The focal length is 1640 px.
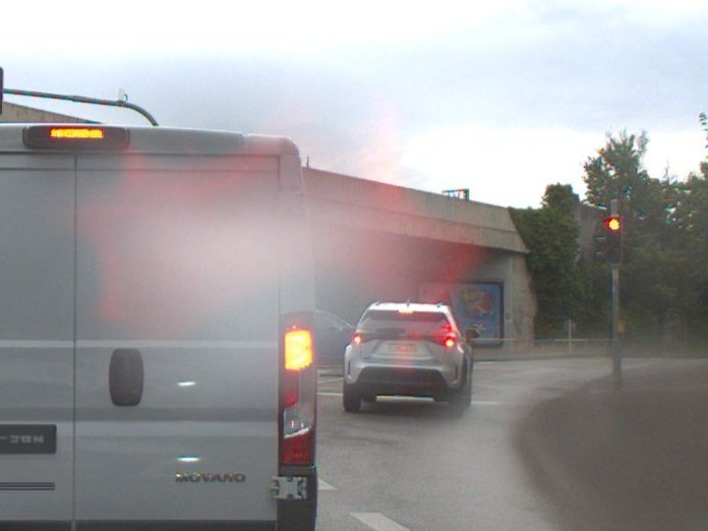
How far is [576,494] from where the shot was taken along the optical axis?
1296 cm

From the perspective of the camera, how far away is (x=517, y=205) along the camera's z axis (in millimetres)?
73369

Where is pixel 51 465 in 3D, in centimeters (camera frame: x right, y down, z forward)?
(-122, 77, 655)

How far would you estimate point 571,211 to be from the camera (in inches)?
3027

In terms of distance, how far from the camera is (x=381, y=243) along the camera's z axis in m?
68.2

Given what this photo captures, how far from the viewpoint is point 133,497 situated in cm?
658

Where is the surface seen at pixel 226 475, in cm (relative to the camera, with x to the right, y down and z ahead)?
(-52, 81, 663)

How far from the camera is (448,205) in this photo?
67762mm

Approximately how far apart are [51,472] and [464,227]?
62733 mm

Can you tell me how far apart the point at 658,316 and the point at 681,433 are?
61639mm

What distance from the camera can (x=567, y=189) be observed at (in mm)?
76901

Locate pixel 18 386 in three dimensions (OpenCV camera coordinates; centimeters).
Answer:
(-135, 47, 652)

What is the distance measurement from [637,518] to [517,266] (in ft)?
207

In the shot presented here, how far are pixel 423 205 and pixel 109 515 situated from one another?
59.5 m

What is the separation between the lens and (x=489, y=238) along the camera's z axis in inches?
2802

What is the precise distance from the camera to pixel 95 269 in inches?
261

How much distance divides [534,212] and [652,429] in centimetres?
5622
